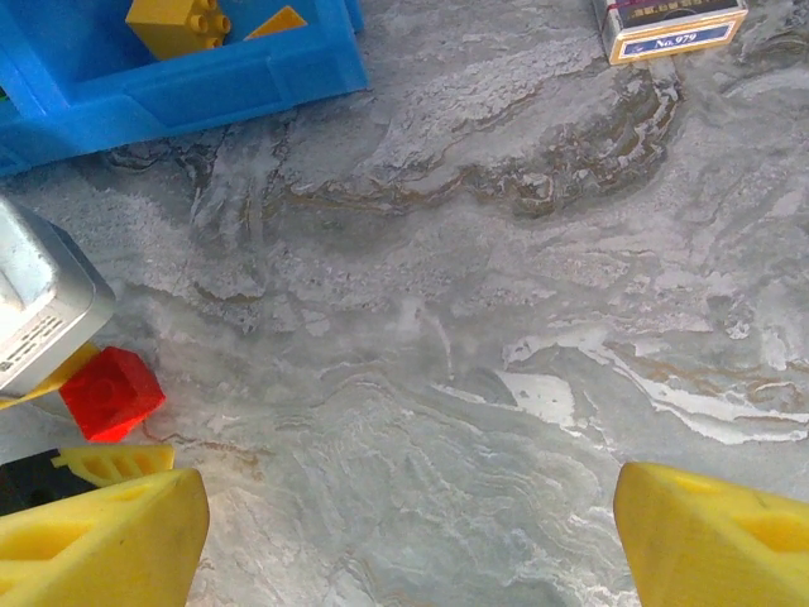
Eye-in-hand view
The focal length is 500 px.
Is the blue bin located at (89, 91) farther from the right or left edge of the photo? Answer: right
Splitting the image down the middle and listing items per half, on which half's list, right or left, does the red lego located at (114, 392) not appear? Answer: right
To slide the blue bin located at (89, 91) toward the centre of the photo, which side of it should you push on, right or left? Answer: left
